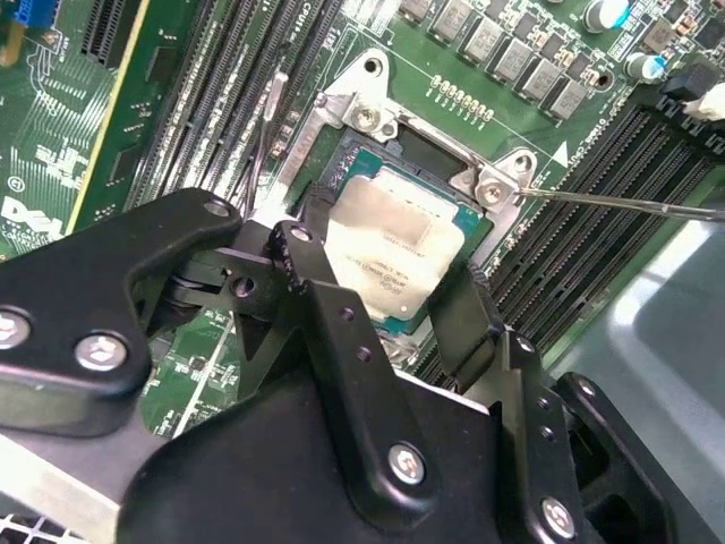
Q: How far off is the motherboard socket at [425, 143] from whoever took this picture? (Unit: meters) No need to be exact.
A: 0.14 m
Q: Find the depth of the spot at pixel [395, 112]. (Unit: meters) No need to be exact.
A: 0.14 m
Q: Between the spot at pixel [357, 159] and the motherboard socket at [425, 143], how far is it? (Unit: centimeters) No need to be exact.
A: 2 cm
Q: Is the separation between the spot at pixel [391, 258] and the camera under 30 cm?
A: Yep
